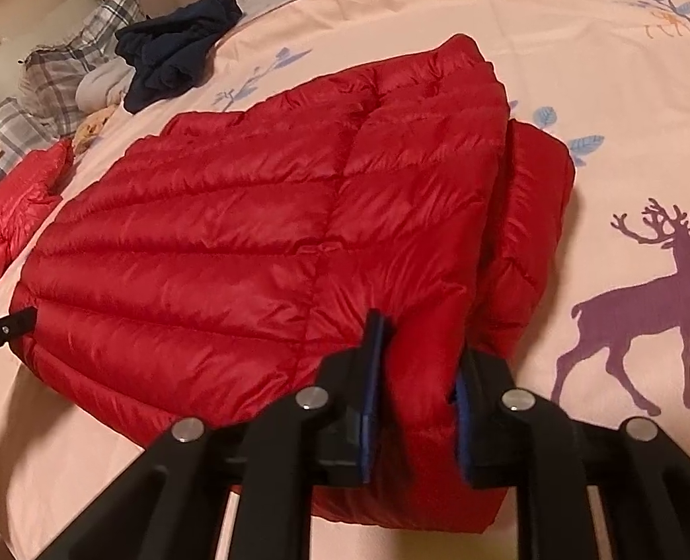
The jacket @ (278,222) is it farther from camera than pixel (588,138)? No.
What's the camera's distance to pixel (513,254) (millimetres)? 126 mm.
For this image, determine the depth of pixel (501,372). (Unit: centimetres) 8.8 cm.
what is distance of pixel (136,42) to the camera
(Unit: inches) 27.8 in.
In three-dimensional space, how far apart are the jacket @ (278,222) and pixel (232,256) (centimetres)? 2.4 cm.
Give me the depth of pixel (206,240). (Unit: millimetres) 170 mm.
